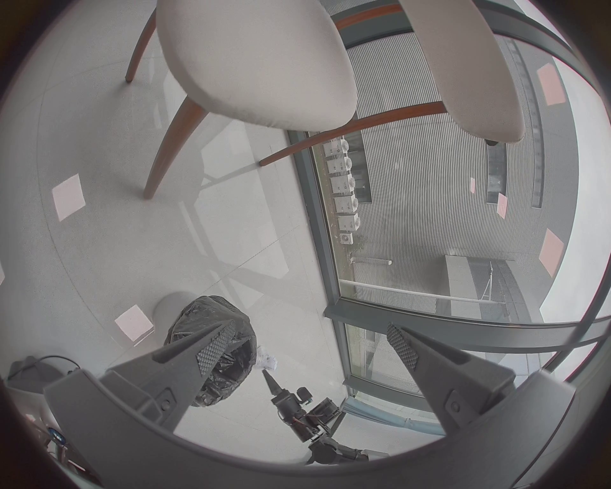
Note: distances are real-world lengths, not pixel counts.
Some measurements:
Between the spot at pixel (229, 157) and the spot at pixel (158, 248), the distance is 0.369 m.
Measured from the camera, the farther of the spot at pixel (293, 321) and the spot at pixel (158, 248) is the spot at pixel (293, 321).
From the lens, the spot at pixel (367, 370) is about 1.504 m away.
The spot at pixel (230, 138) is at a depth of 0.490 m.
The real-world distance between the spot at pixel (330, 342) and the spot at pixel (230, 138) is approximately 1.511 m.
Seen from the camera, the spot at pixel (330, 342) lies at a depth of 1.268 m.
Seen from the camera, the spot at pixel (444, 229) lies at a depth of 0.688 m.
